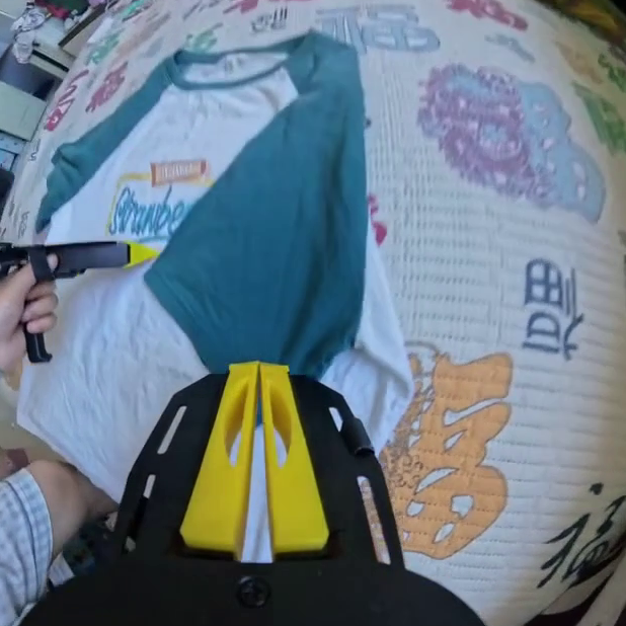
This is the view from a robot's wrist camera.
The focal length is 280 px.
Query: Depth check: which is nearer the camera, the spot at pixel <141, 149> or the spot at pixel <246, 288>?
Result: The spot at pixel <246, 288>.
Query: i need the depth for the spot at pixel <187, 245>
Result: 24.0 centimeters.
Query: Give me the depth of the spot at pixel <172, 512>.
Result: 5.0 centimeters.
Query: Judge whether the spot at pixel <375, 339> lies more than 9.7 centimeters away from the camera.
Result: Yes.
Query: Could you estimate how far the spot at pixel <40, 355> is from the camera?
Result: 18.6 centimeters.
